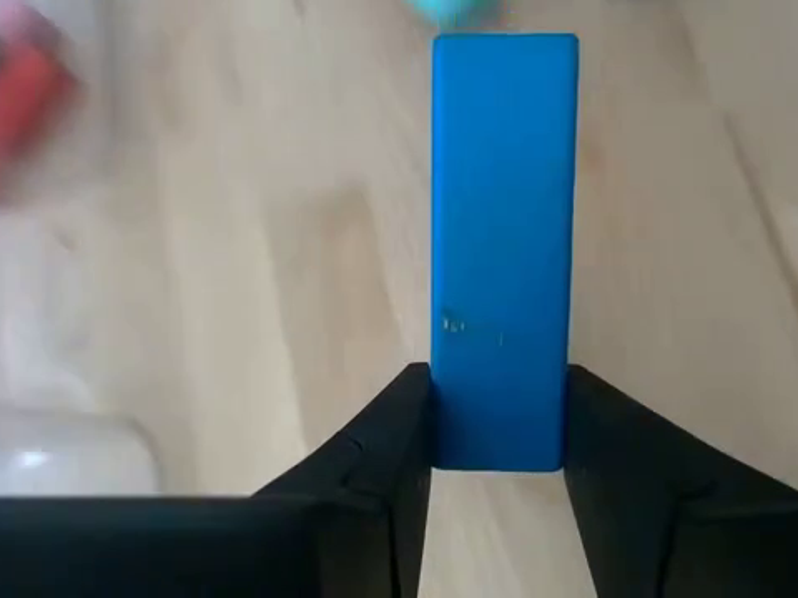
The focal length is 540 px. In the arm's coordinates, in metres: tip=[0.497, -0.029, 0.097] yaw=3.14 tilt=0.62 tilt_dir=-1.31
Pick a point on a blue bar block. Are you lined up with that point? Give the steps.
Blue bar block: pixel (502, 216)
Where the gripper would land if lowered straight down: (494, 398)
Gap right in the picture ≈ 0.004 m
Gap up in the picture ≈ 0.028 m
Picture right, in the arm's axes = (cos(yaw), sin(yaw)) = (cos(3.14), sin(3.14)) = (-1.000, 0.002)
Picture up, in the arm's axes = (-sin(yaw), cos(yaw)) = (-0.002, -1.000)
Move = gap right · picture right + gap up · picture up = 0.004 · (-1.000, 0.002) + 0.028 · (-0.002, -1.000) = (-0.004, -0.028) m
Goal = tip + move = (0.497, -0.029) + (-0.004, -0.028) = (0.493, -0.057) m
Length of the move = √((-0.004)² + (-0.028)²) = 0.028 m
Lined up (within 0.02 m)? 0.028 ≥ 0.02, so no
